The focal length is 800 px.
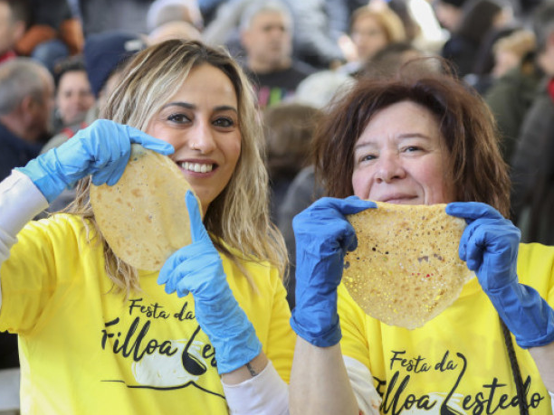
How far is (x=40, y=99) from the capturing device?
391 centimetres

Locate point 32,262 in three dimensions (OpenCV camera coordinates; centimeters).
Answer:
(-44, 10, 145)

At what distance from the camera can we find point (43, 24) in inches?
213

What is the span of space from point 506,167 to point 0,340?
170 cm

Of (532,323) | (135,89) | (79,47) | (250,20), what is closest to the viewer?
(532,323)

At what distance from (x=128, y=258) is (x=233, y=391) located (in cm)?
32

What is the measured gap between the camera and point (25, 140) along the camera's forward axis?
3.77 metres

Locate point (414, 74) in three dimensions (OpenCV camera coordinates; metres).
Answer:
(0.32, -0.31, 1.83)

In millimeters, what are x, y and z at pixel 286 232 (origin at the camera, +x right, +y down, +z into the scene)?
(34, 90, 2823)

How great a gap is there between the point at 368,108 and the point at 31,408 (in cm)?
93

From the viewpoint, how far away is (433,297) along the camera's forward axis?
60.3 inches

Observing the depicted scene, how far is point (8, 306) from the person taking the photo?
1.41 meters

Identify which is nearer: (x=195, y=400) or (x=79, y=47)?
(x=195, y=400)

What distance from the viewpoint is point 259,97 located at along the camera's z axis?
14.3 ft

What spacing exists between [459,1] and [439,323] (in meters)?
4.39

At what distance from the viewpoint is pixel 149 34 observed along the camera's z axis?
4.89 m

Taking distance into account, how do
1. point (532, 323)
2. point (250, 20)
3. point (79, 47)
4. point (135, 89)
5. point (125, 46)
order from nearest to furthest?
point (532, 323)
point (135, 89)
point (125, 46)
point (250, 20)
point (79, 47)

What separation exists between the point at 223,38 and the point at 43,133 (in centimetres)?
166

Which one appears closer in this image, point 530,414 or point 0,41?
point 530,414

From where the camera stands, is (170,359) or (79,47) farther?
(79,47)

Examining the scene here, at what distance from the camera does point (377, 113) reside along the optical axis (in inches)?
69.6

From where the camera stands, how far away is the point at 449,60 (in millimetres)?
2080

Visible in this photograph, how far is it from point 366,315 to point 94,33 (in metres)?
4.05
